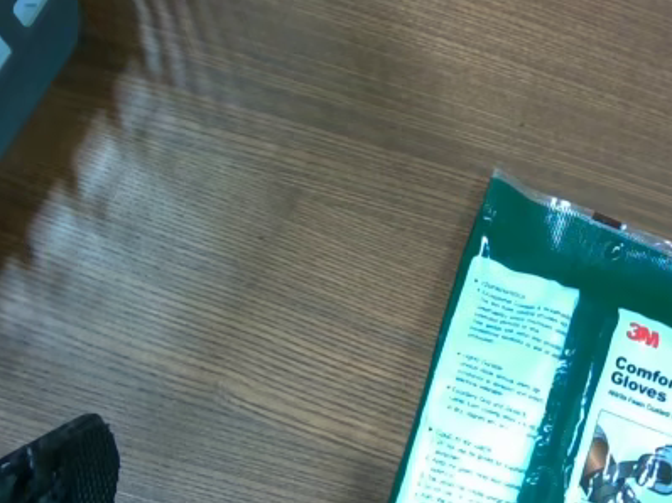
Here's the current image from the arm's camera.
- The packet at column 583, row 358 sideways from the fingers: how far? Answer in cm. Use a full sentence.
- The arm's lateral step to align the jaws with the packet at column 583, row 358 is 7.9 centimeters to the right.
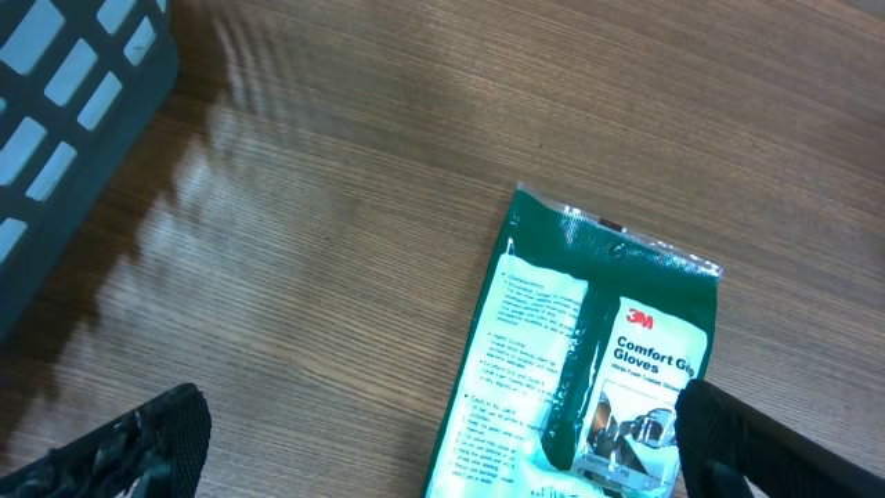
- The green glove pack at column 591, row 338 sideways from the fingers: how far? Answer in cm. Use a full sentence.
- The arm's lateral step to align the jaws with the green glove pack at column 591, row 338 is 7.9 centimeters to the right.
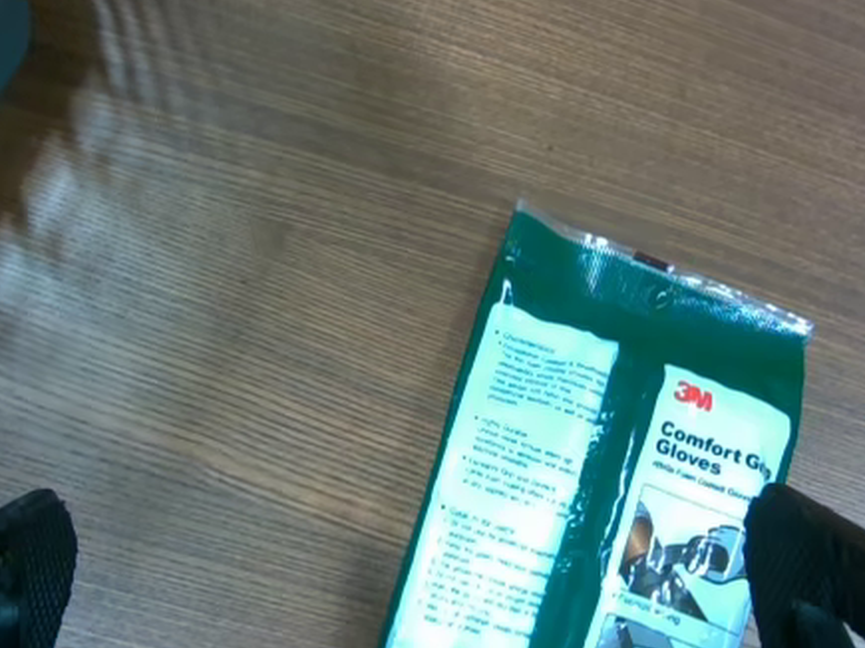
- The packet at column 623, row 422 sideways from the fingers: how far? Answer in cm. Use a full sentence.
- The arm's lateral step to align the jaws with the packet at column 623, row 422 is 7.9 centimeters to the right.
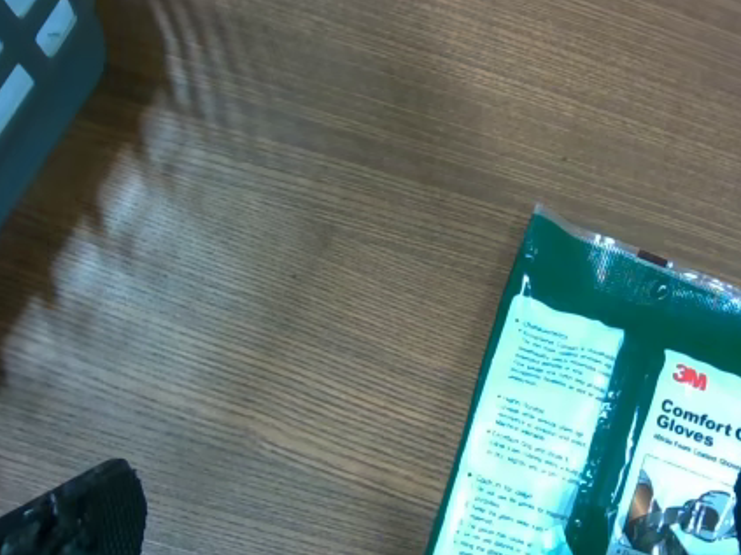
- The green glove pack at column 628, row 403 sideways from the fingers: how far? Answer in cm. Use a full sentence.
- The arm's lateral step to align the jaws with the green glove pack at column 628, row 403 is 7.9 centimeters to the right.
